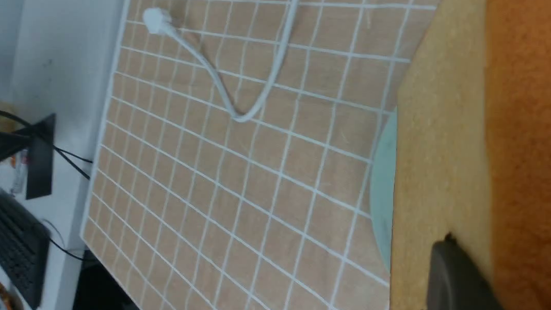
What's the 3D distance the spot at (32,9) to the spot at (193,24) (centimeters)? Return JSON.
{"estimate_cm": 65.8}
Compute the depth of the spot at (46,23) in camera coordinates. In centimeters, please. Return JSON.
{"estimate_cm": 96.5}
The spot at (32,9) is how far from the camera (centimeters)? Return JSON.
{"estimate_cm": 105.8}
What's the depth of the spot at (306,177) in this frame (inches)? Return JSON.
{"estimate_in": 16.1}
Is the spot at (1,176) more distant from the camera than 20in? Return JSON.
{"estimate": true}
